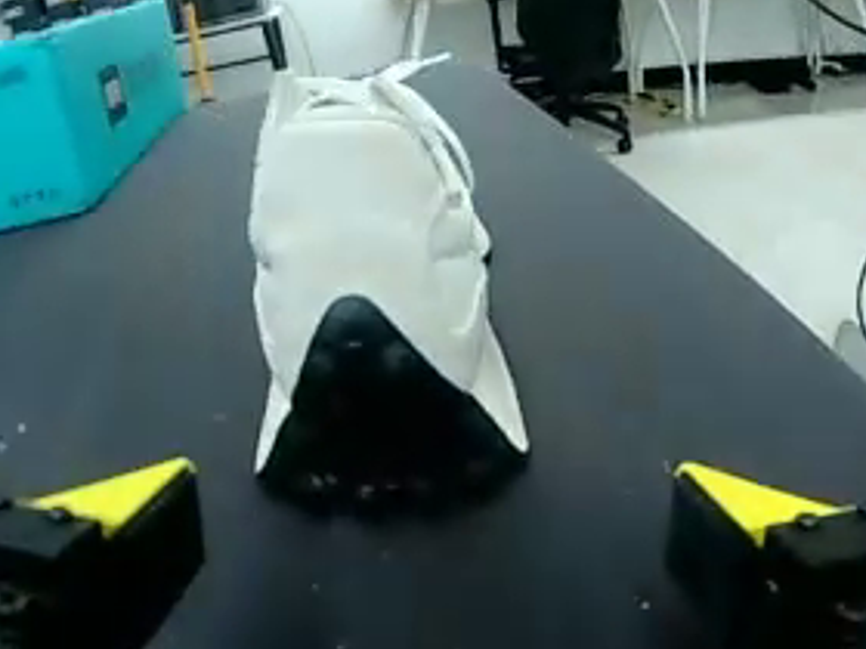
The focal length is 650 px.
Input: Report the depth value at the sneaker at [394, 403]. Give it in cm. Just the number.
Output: 18.1
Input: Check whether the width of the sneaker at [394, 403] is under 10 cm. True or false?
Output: true
